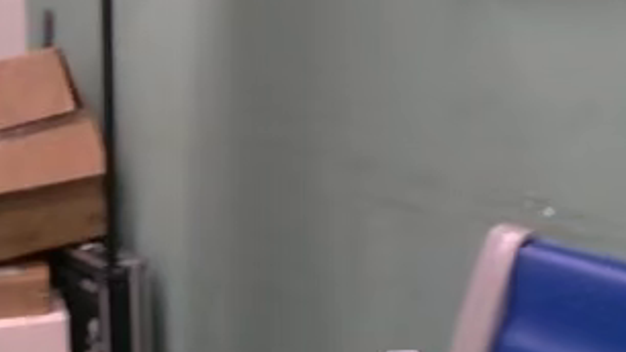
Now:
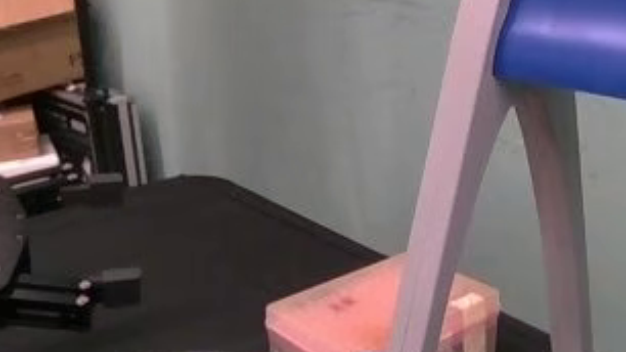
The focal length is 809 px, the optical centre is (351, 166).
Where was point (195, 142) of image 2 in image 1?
[202, 310]
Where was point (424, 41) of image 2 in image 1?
[430, 247]
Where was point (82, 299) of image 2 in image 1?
out of view
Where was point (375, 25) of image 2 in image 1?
[384, 226]
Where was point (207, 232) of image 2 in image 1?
out of view
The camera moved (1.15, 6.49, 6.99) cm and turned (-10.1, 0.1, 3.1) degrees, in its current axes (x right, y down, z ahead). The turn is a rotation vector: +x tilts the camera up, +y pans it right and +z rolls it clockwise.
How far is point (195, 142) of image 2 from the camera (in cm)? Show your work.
Same point in image 1: (202, 310)
Lens distortion: small
Without the rotation = (202, 310) rotated by (10.1, -0.1, -3.1) degrees = (207, 174)
Parallax in y = 174 - 142 = 32 px
Pixels from centre = 174 - 166 = 8 px
Depth = (focal length · move down - pixels from centre · move ahead) / parallax = (809 · 6.49 - 8 · 6.99) / 32 = (5250.41 - 55.92) / 32 = 5194.49 / 32 = 162.3 cm
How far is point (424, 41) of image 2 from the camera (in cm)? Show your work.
Same point in image 1: (430, 247)
Lens distortion: small
Without the rotation = (430, 247) rotated by (10.1, -0.1, -3.1) degrees = (429, 100)
Parallax in y = 100 - 41 = 59 px
Pixels from centre = 100 - 166 = -66 px
Depth = (focal length · move down - pixels from centre · move ahead) / parallax = (809 · 6.49 - (-66) · 6.99) / 59 = (5250.41 - (-461.34)) / 59 = 5711.75 / 59 = 96.8 cm
